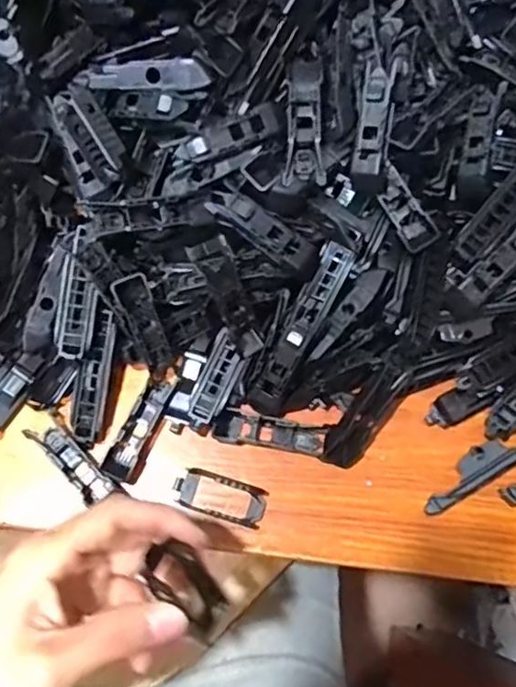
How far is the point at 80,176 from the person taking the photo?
31.4 cm

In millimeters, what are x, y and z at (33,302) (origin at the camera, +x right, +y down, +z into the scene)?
(-127, -23, 336)

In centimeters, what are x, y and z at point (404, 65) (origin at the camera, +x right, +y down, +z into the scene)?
(8.0, -15.2, 32.5)

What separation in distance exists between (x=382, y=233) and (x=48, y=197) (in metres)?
0.189

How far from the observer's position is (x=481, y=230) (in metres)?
0.335

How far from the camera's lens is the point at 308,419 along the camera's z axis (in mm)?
357

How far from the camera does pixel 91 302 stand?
33.4 cm

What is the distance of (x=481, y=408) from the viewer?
0.351 meters

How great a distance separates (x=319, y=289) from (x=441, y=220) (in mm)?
81

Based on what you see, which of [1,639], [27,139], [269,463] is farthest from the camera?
[269,463]

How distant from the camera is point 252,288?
337 millimetres

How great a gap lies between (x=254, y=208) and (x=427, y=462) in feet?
0.576

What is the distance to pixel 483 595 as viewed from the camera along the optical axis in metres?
0.821

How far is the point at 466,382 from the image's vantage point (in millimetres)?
336

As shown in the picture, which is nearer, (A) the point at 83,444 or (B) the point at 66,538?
(B) the point at 66,538

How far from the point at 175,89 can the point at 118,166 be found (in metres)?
0.049

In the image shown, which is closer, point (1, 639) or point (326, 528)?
point (1, 639)

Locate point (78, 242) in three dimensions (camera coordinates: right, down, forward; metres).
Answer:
(-0.100, -0.056, 0.330)

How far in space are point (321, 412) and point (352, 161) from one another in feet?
0.475

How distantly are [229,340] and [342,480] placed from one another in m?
0.104

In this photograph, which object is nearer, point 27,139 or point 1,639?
point 1,639

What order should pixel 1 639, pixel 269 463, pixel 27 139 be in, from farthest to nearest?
pixel 269 463 → pixel 27 139 → pixel 1 639

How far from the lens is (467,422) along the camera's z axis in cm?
35.3
